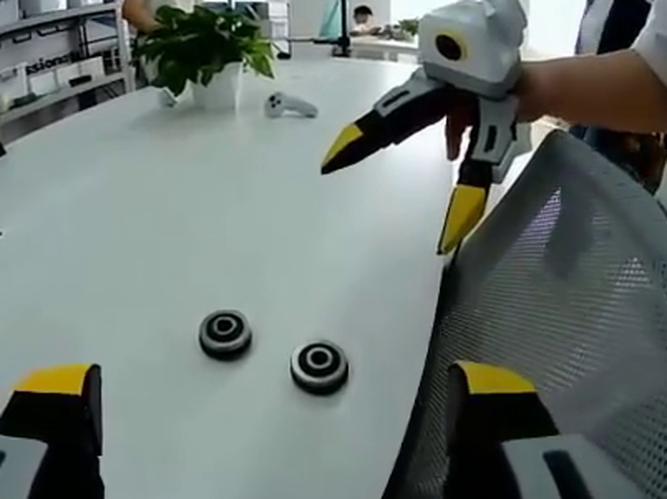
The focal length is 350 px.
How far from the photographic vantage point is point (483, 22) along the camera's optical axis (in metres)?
0.187

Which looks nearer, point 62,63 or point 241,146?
point 241,146

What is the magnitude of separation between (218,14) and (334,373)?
2.872 ft

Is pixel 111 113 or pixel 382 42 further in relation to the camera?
pixel 382 42

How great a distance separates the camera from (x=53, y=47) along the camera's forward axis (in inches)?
68.65

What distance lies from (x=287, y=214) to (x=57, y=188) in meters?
0.447

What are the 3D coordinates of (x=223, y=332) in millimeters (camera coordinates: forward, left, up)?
(269, 87, -69)

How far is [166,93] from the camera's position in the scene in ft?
2.931

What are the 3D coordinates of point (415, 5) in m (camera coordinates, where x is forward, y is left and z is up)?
(4.184, -1.345, 3.519)

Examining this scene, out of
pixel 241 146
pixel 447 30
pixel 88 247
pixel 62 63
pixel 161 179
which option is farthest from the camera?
pixel 62 63

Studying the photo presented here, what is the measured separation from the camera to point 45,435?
5.5 centimetres

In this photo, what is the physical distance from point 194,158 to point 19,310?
1.364 feet

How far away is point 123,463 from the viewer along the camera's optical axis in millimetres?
182

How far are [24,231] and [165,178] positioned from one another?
10.12 inches

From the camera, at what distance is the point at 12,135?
1.633 metres

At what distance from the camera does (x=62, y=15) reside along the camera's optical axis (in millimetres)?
1310

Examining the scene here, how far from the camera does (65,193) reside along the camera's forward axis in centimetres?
47.2

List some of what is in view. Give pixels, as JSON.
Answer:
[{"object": "grey mesh chair", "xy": [593, 302]}]
